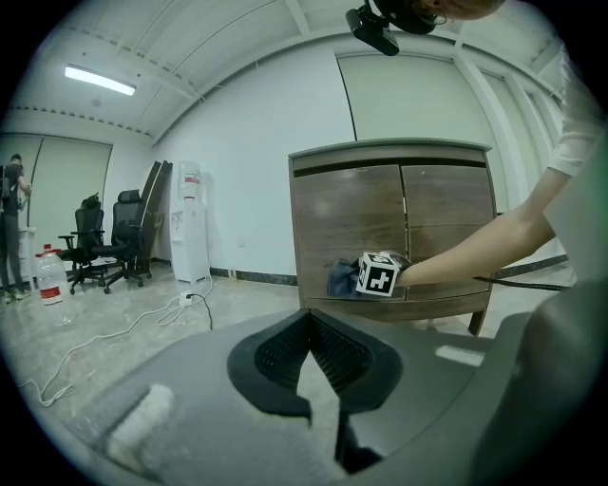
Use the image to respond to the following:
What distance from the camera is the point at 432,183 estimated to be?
0.34 m

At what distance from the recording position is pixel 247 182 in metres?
1.23

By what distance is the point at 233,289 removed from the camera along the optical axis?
1.09m

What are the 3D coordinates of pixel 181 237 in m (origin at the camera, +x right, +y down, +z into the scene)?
(-1.218, -0.006, 1.172)

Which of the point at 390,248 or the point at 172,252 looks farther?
the point at 172,252

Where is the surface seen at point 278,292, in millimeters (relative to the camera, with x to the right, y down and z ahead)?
(-192, 414, 1036)

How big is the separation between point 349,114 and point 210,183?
60.92 inches

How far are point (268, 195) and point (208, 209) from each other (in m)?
0.82

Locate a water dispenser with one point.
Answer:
(189, 223)

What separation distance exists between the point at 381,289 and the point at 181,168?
1946mm

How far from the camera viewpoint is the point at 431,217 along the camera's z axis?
1.174ft

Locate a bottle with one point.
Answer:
(53,276)

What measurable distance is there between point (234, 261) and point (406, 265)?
4.682 ft

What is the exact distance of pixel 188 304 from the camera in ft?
2.54

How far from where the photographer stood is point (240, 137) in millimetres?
1226

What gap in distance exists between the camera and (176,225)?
46.36 inches

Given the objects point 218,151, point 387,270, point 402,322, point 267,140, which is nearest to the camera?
point 387,270

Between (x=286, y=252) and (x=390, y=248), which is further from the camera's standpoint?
(x=286, y=252)

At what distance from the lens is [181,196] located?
1.21 m
